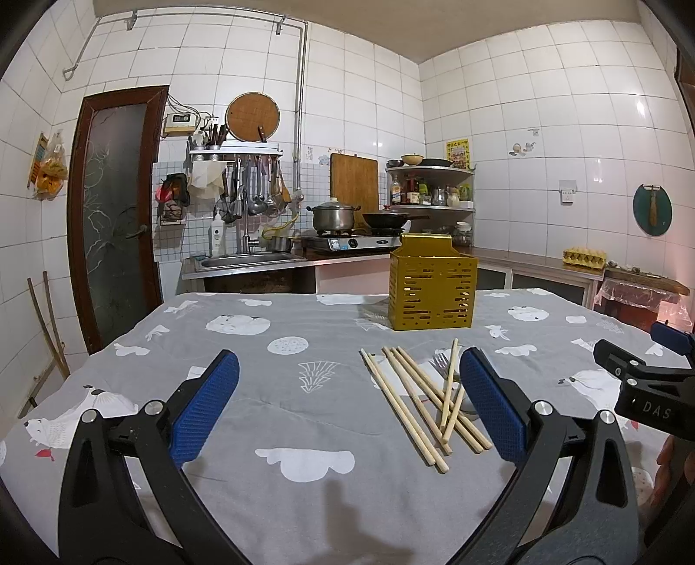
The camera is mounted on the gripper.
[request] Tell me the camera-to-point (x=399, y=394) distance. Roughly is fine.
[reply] 1 ft
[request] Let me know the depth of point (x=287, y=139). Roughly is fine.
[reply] 5 ft
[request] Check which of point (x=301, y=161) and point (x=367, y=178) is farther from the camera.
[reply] point (x=367, y=178)
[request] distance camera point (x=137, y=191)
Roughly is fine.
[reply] 4 ft
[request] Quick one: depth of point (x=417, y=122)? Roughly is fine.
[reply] 7 ft
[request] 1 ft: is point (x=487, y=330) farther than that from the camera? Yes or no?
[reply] yes
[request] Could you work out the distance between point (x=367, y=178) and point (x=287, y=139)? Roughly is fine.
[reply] 2 ft
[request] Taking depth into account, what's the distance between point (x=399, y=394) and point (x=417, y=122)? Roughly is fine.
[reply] 9 ft
